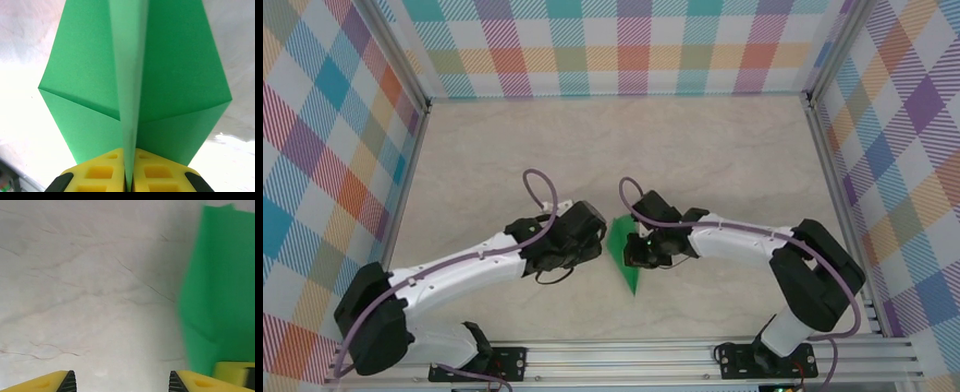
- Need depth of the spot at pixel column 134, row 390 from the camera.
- Approximately 20.9 centimeters
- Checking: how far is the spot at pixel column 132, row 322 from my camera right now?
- Approximately 20.5 centimeters
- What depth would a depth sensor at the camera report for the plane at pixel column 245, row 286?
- Approximately 18.3 centimeters
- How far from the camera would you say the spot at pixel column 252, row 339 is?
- Approximately 18.1 centimeters
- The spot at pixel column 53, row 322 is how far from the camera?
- Approximately 18.5 centimeters
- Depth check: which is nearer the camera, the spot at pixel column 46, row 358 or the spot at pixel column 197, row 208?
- The spot at pixel column 46, row 358
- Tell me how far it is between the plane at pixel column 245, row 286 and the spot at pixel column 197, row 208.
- Approximately 8.0 centimeters
